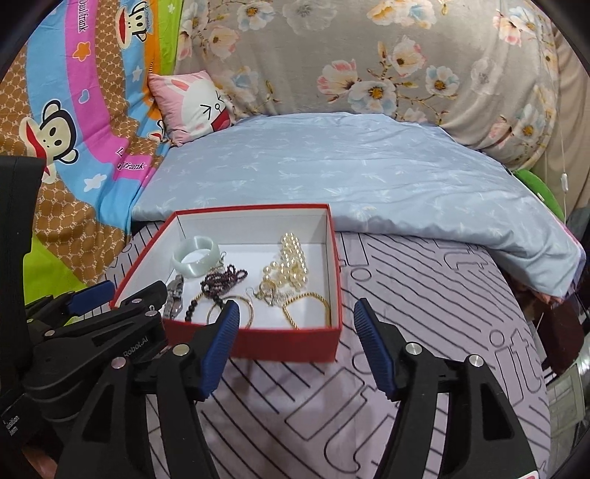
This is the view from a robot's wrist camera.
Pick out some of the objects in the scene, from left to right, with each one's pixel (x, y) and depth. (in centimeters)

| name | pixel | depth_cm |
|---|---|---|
| pink rabbit pillow | [191, 107] | 70.1 |
| red box | [250, 237] | 32.9 |
| pearl necklace | [292, 271] | 26.4 |
| light blue blanket | [376, 174] | 44.8 |

